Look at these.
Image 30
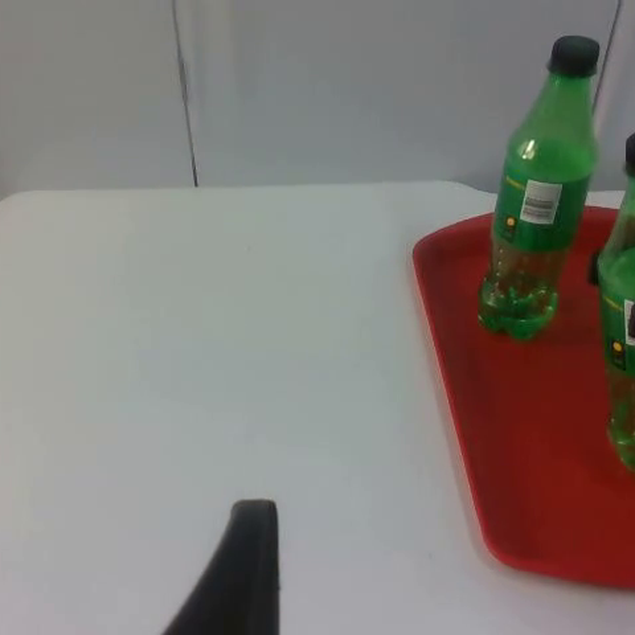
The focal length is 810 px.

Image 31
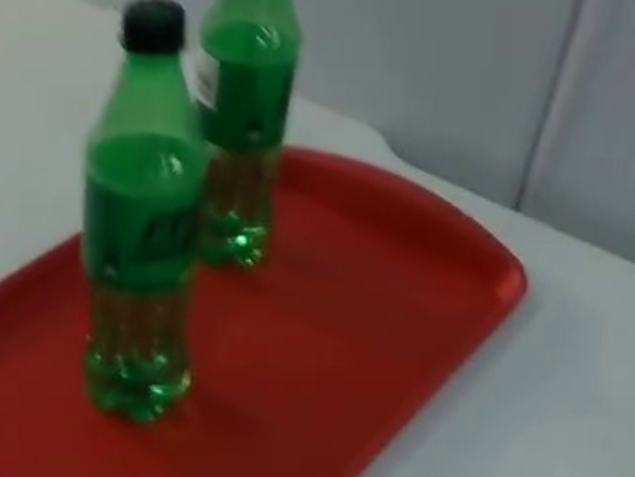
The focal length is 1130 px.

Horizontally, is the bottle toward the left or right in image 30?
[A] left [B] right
[B] right
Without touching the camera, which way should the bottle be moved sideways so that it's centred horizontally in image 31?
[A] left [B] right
[B] right
